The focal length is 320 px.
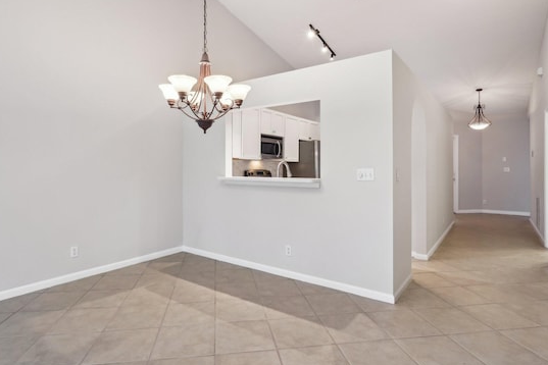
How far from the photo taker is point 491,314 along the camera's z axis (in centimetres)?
273

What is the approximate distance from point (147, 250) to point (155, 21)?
3013 mm

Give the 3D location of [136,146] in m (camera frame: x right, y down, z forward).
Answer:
(-1.75, -0.46, 3.96)

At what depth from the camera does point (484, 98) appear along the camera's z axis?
683 cm

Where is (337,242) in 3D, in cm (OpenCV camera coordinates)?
(62, 59, 320)

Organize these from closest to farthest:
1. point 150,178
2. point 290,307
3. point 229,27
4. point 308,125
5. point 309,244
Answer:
point 290,307
point 309,244
point 150,178
point 229,27
point 308,125

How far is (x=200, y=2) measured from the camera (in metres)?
4.55

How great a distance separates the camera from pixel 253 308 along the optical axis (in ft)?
9.21

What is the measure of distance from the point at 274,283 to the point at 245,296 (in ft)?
1.36

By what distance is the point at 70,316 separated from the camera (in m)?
2.62

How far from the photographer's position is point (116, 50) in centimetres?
369

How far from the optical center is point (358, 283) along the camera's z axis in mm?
3099

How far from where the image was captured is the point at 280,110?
5654mm

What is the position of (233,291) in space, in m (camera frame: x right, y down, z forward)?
(-0.41, 1.08, 3.19)

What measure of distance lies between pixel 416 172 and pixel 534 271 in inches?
65.8

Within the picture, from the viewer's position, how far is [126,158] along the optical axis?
386cm

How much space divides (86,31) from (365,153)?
3294 millimetres

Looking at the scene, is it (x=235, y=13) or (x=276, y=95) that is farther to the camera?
(x=235, y=13)

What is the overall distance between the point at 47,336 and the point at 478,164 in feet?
32.8

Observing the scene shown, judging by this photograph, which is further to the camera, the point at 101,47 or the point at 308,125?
the point at 308,125

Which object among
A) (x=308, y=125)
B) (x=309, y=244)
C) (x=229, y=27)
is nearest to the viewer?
(x=309, y=244)

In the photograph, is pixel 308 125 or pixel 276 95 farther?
pixel 308 125

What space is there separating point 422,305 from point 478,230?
431cm
